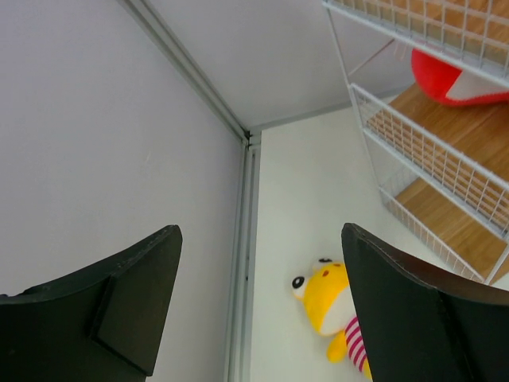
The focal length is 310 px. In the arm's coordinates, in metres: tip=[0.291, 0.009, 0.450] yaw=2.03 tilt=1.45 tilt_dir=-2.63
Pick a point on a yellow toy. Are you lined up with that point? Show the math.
Yellow toy: at (324, 294)
Spot straight below the gripper: (376, 340)
Offset right in the image: about -0.054 m
Offset up in the image: about 0.057 m
Image right, in the arm's axes = (cos(yaw), sin(yaw)) = (cos(2.03), sin(2.03)) = (-0.443, 0.896)
Image up, in the arm's axes = (-sin(yaw), cos(yaw)) = (-0.896, -0.443)
Move = offset right * image right + offset up * image up = -0.054 * (-0.443, 0.896) + 0.057 * (-0.896, -0.443) = (-0.027, -0.074) m
Goal = tip + move = (0.291, 0.009) + (-0.027, -0.074) = (0.264, -0.065) m
Distance to move = sqrt((-0.027)^2 + (-0.074)^2) = 0.079 m
Lined up (within 0.02 m)? 0.079 >= 0.02, so no
